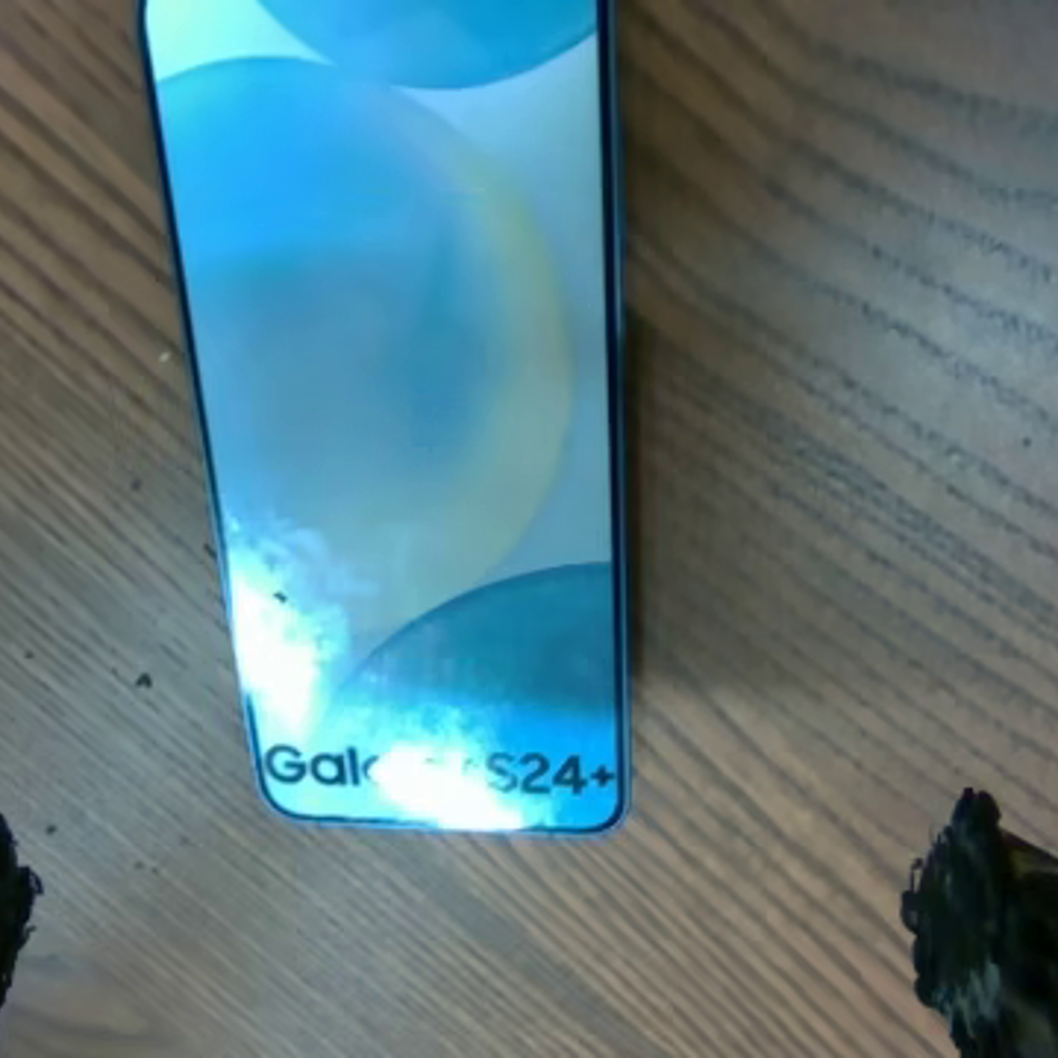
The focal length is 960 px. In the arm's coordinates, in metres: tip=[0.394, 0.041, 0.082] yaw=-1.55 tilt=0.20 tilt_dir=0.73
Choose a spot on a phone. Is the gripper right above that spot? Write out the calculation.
Phone: pixel (389, 166)
Spot straight below the gripper: (540, 588)
Error right in the image ≈ -0.026 m
Error up in the image ≈ 0.071 m
Image right, in the arm's axes = (cos(yaw), sin(yaw)) = (cos(-1.55), sin(-1.55)) = (0.021, -1.000)
Image up, in the arm's axes = (-sin(yaw), cos(yaw)) = (1.000, 0.021)
Move = error right * image right + error up * image up = -0.026 * (0.021, -1.000) + 0.071 * (1.000, 0.021) = (0.070, 0.027) m
New position = tip + move = (0.394, 0.041) + (0.070, 0.027) = (0.464, 0.068) m
Length of the move = sqrt(0.070^2 + 0.027^2) = 0.075 m
Lined up (within 0.02 m)? 0.075 >= 0.02, so no
